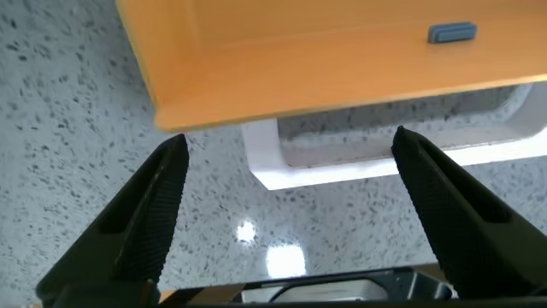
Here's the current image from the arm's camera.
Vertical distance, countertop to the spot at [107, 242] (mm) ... 83
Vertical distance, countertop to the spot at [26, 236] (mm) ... 0
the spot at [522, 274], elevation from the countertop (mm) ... 99
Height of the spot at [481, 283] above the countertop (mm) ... 94
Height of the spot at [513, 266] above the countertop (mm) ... 97
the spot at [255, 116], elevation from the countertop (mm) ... 66
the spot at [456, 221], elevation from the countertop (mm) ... 80
